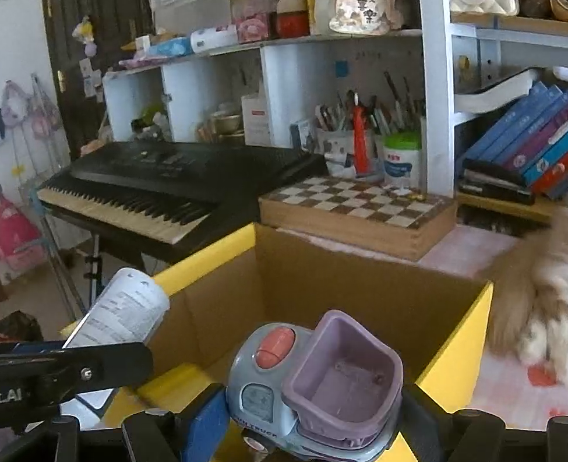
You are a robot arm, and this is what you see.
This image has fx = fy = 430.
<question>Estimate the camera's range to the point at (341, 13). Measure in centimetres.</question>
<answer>Depth: 60.5 cm.</answer>
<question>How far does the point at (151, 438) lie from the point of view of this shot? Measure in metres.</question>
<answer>The point at (151, 438) sits about 0.078 m away.</answer>
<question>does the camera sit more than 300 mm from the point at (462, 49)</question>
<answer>Yes</answer>
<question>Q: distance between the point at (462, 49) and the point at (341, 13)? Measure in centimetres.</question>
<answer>24.1 cm or so.</answer>
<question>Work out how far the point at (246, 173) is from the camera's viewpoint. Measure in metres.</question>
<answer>Looks like 0.824 m.</answer>
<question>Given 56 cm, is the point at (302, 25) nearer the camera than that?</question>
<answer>No</answer>
